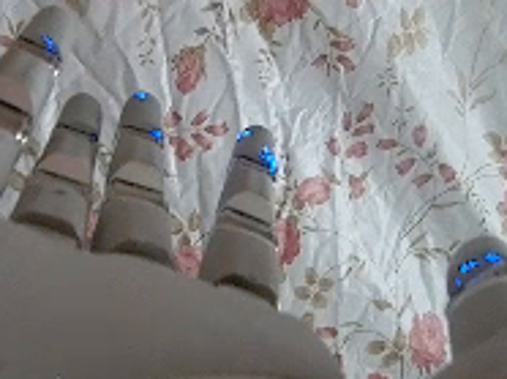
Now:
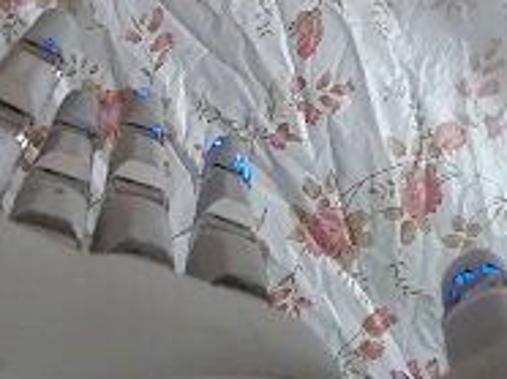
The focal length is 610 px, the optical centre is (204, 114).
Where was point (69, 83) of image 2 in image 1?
out of view
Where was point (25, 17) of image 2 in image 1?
out of view
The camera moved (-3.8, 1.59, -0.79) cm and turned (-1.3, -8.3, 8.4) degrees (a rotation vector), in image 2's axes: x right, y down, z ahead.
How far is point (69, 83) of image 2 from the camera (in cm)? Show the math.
In image 1: out of view, so can't triangulate
Depth ≈ 57.4 cm
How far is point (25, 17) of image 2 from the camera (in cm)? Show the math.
In image 1: out of view, so can't triangulate
Depth ≈ 56.2 cm
